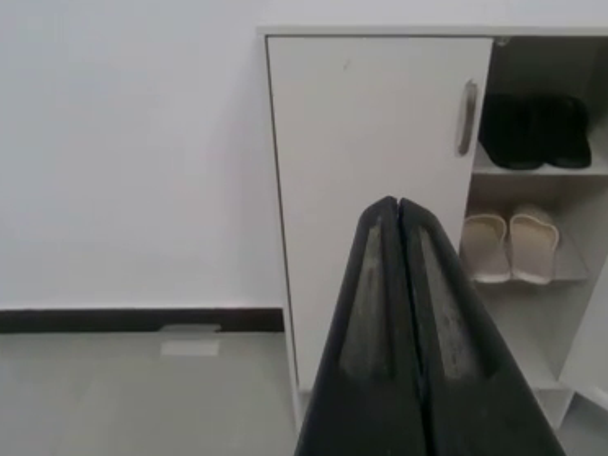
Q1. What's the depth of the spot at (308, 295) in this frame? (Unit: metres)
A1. 0.762 metres

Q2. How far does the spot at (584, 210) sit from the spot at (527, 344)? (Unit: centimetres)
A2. 27.3 centimetres

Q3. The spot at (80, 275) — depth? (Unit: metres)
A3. 1.078 metres

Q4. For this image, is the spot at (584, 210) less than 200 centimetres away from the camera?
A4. yes

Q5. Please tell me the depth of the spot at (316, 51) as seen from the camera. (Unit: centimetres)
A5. 55.6 centimetres

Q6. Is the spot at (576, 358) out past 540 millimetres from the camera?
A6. yes

